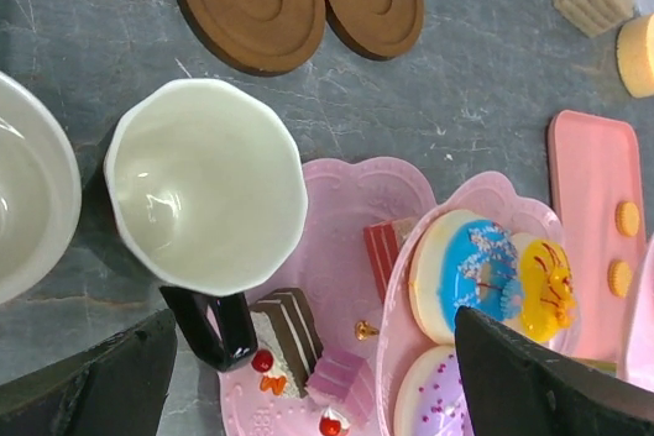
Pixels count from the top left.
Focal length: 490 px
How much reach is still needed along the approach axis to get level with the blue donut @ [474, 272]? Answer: 61 millimeters
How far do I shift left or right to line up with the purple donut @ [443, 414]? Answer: 57 millimeters to the right
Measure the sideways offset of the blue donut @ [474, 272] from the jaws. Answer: 74 millimeters to the right
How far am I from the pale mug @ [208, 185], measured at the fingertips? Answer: 132 millimeters
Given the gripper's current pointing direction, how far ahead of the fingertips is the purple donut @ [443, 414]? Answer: 6 millimeters
